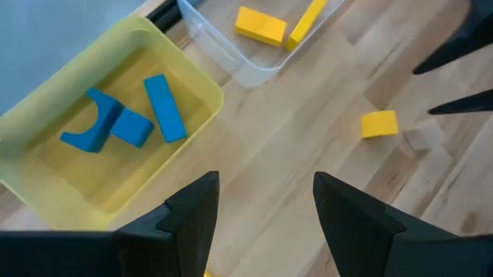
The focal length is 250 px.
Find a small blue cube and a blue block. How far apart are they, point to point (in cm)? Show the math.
Small blue cube: pixel (132, 128), depth ≈ 25.5 cm
Blue block: pixel (163, 104), depth ≈ 27.4 cm
Difference in the image plane ≈ 3.7 cm
Depth difference = 27.4 − 25.5 = 1.9 cm
Straight-line distance = √(difference in the image plane² + depth difference²) = √(3.7² + 1.9²) = 4.2 cm
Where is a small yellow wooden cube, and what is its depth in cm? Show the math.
Pixel: (379, 121)
Opposite edges: (377, 112), (380, 135)
Span in the image = √((380 − 377)² + (135 − 112)²) = 23 px
Actual span ≈ 3.0 cm
Distance from the camera = focal length × actual span ÷ span in the image = 250 × 3.0 ÷ 23 = 32.6 cm
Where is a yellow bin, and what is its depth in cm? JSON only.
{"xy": [75, 185], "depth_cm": 26.7}
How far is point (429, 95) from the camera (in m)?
0.358
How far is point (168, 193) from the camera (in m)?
0.281
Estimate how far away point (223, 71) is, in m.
0.310
